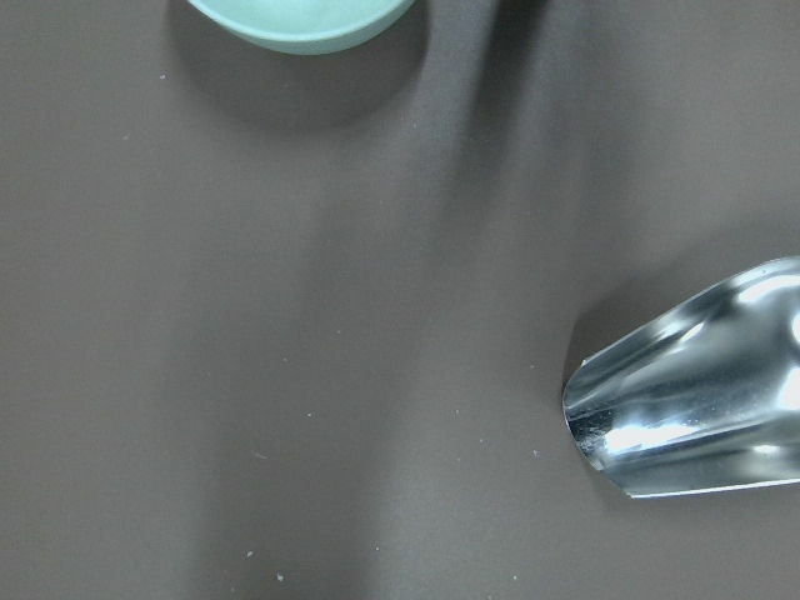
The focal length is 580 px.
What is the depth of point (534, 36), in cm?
29.4
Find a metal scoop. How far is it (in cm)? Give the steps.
Position in the image: (684, 406)
Endpoints: (679, 305), (694, 492)
Apparent size = √((694 − 679)² + (492 − 305)²) = 188 px
True size ≈ 8.8 cm
Depth = focal length × true size ÷ apparent size = 580 × 8.8 ÷ 188 = 27.1 cm
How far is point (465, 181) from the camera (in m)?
0.293
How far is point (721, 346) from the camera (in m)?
0.264
